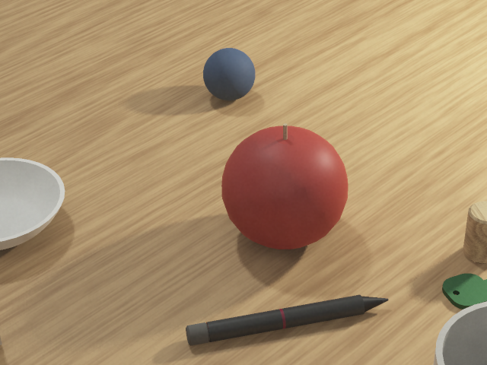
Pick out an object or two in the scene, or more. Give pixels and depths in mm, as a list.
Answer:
- marker (280, 318): 597 mm

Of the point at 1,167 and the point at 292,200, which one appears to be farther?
the point at 1,167

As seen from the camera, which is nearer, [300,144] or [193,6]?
[300,144]

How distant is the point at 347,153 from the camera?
2.449 ft

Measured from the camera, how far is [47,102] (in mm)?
810

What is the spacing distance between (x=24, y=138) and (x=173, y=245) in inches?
6.69

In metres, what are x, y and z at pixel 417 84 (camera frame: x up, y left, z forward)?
(0.077, -0.136, 0.823)

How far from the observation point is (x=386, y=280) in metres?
0.637

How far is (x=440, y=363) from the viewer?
465 mm

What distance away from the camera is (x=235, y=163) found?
0.635m

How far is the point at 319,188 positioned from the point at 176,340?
12.1cm

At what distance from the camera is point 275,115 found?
2.587 ft

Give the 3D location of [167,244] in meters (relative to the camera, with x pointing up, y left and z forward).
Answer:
(-0.039, 0.048, 0.668)

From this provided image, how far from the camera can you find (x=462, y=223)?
2.231 ft

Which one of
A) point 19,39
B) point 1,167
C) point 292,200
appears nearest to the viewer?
point 292,200

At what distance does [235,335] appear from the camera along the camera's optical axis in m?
0.594

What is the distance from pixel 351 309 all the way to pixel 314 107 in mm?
232

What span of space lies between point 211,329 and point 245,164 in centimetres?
10.2
